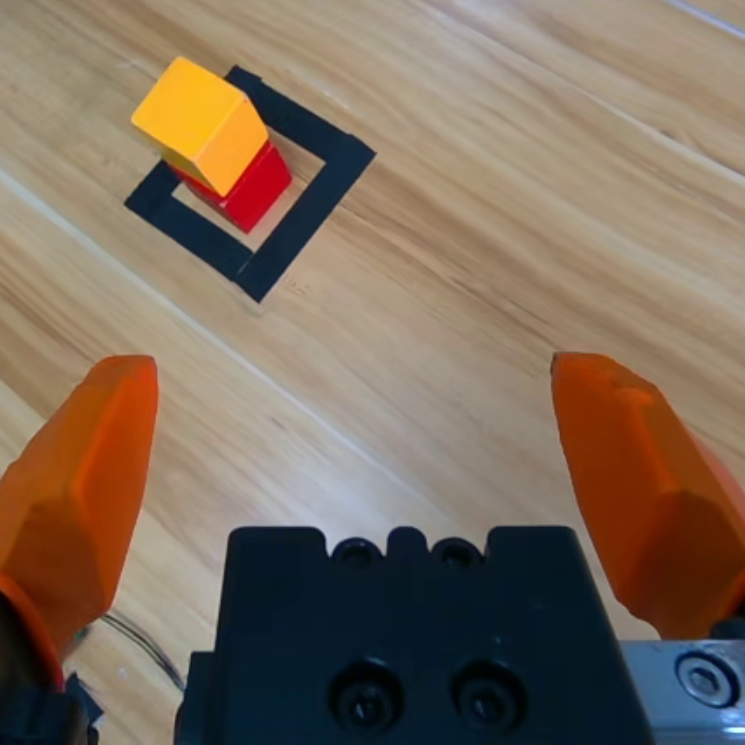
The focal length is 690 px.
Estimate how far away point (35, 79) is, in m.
0.416
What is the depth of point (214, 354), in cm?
35.9
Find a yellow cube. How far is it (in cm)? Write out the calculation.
Position in the image: (201, 123)
Endpoints: (153, 89), (250, 160)
Span in the image = √((250 − 153)² + (160 − 89)²) = 120 px
Physical span ≈ 5.3 cm
Depth = focal length × physical span / span in the image = 690 × 5.3 / 120 = 30.5 cm
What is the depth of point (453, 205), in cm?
35.3
